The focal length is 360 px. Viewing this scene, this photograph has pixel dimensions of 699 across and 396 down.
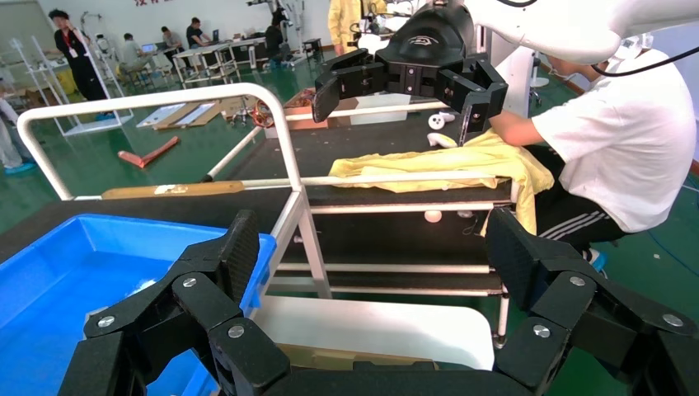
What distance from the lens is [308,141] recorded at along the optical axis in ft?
5.459

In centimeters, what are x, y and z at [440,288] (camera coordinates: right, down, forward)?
(36.4, 34.7, 144.8)

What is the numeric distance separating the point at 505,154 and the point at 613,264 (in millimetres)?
1456

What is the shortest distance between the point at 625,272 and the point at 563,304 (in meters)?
2.565

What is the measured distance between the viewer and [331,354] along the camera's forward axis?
66.7cm

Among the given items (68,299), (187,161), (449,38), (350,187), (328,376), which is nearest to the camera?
(328,376)

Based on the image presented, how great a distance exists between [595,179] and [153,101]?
1650 millimetres

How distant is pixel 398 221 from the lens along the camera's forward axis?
5.624 feet

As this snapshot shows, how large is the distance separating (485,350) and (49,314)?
727 millimetres

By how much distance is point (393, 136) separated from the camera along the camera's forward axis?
157.0cm

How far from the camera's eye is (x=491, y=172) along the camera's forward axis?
122.5cm

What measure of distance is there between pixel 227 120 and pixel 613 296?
5.027m

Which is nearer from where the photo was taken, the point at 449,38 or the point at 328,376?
the point at 328,376

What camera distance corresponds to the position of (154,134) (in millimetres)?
4448

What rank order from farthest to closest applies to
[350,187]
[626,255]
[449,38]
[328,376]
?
1. [626,255]
2. [350,187]
3. [449,38]
4. [328,376]

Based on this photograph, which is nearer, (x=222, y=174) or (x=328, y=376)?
(x=328, y=376)

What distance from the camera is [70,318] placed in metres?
0.499

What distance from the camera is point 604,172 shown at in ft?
4.831

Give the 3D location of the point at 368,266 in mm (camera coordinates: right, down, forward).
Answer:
(74, 272, 1513)

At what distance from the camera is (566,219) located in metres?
1.596

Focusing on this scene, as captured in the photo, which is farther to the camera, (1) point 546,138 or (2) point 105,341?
(1) point 546,138

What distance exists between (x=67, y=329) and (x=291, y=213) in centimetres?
40.3

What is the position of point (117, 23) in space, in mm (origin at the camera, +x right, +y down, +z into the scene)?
(-3846, -2952, 5862)
